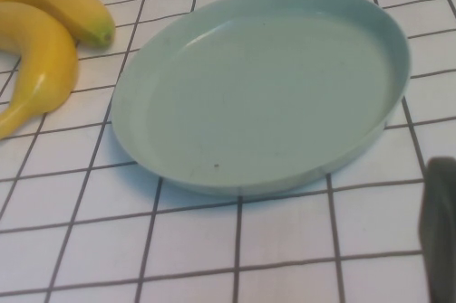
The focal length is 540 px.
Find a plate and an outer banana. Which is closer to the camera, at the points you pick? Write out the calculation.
Plate: pixel (268, 86), depth ≈ 34.3 cm
Outer banana: pixel (14, 27), depth ≈ 40.9 cm
Compare the depths: 34.3 < 40.9
Answer: plate
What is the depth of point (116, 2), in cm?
47.5
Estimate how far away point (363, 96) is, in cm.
31.8
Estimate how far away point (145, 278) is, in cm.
26.1
